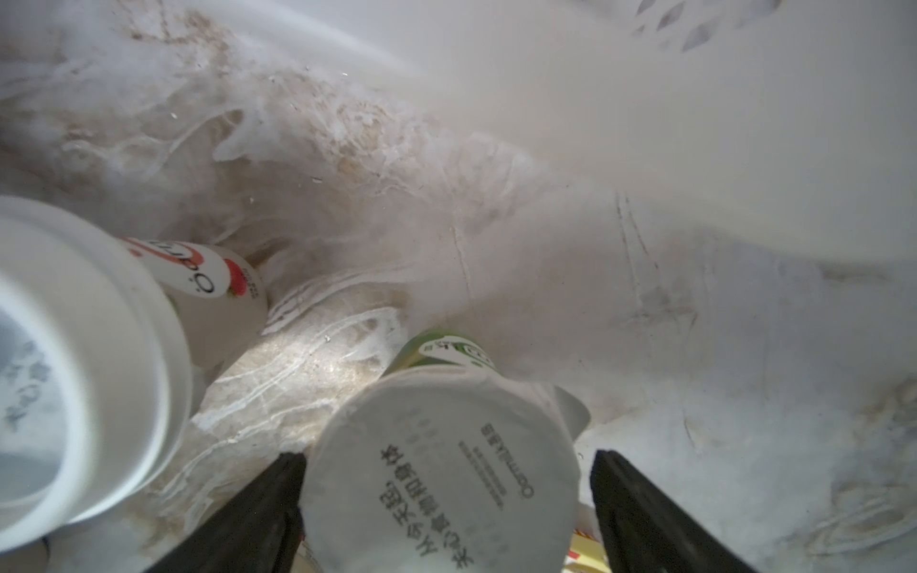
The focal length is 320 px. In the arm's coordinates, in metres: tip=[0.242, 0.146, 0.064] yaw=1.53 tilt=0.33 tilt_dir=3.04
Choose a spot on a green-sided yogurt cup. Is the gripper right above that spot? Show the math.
Green-sided yogurt cup: at (435, 490)
Where the gripper would land: (453, 469)
Gap right in the image ≈ -0.005 m
Gap up in the image ≈ 0.004 m
Image right, in the arm's axes = (cos(yaw), sin(yaw)) = (cos(1.53), sin(1.53)) = (0.041, 0.999)
Image up, in the arm's axes = (-sin(yaw), cos(yaw)) = (-0.999, 0.041)
Move = gap right × image right + gap up × image up = -0.005 × (0.041, 0.999) + 0.004 × (-0.999, 0.041) = (-0.004, -0.005) m
New position = tip + move = (0.242, 0.146) + (-0.004, -0.005) = (0.238, 0.141) m
Distance to move = √((-0.004)² + (-0.005)²) = 0.006 m
Lined up (within 0.02 m)? 0.006 < 0.02, so yes
